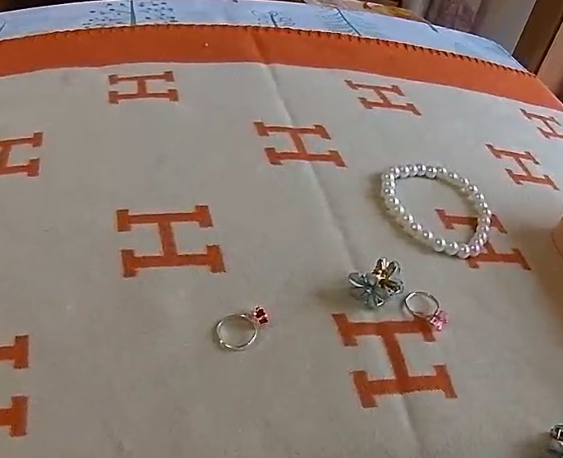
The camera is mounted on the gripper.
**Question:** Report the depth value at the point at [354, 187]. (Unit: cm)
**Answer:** 28.5 centimetres

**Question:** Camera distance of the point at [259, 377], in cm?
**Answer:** 18.8 centimetres

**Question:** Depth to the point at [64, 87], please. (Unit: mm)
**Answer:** 321 millimetres

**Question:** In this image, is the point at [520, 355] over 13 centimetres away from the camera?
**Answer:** Yes

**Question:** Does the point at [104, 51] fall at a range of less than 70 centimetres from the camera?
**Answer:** Yes

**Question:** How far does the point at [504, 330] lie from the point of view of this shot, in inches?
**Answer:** 9.1 inches

